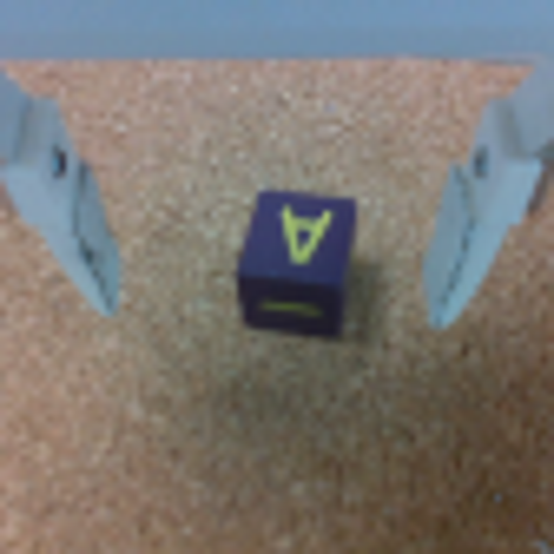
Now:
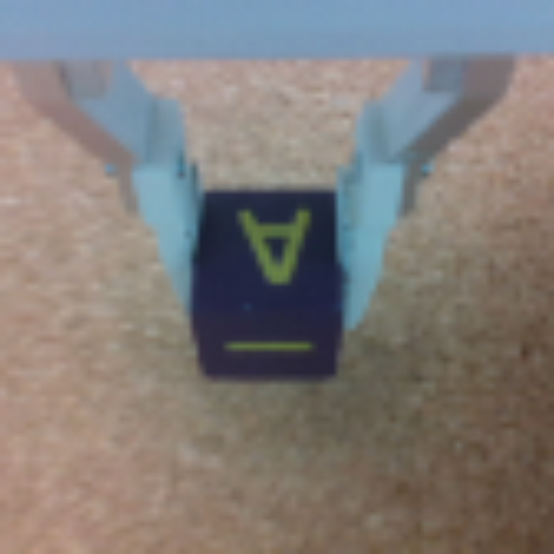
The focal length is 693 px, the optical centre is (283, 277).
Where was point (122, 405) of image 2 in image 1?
[83, 360]
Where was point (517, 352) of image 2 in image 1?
[458, 349]
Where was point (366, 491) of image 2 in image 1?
[294, 461]
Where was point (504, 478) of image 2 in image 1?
[425, 463]
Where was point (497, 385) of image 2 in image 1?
[434, 378]
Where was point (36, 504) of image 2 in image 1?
out of view
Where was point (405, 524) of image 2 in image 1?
[325, 495]
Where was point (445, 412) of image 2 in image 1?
[380, 397]
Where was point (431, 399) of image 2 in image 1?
[370, 384]
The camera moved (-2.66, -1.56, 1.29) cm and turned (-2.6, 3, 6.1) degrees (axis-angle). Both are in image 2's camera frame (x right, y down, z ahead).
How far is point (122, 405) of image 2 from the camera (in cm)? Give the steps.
Same point in image 1: (83, 360)
Lens distortion: small
With the camera's turn undone = (83, 360) rotated by (2.6, -3, -6.1) degrees = (53, 352)
Shift in x = 53 − 122 = -69 px
Pixels from centre = 53 − 283 = -230 px
Depth = (focal length × move right − pixels from centre × move ahead) ÷ shift = (693 × (-2.66) − (-230) × 1.29) ÷ (-69) = (-1843.38 − (-296.7)) ÷ (-69) = -1546.68 ÷ (-69) = 22.4 cm
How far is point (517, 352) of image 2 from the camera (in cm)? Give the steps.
Same point in image 1: (458, 349)
Lens distortion: small
With the camera's turn undone = (458, 349) rotated by (2.6, -3, -6.1) degrees = (424, 300)
Shift in x = 424 − 517 = -93 px
Pixels from centre = 424 − 283 = 141 px
Depth = (focal length × move right − pixels from centre × move ahead) ÷ shift = (693 × (-2.66) − 141 × 1.29) ÷ (-93) = (-1843.38 − 181.89) ÷ (-93) = -2025.27 ÷ (-93) = 21.8 cm
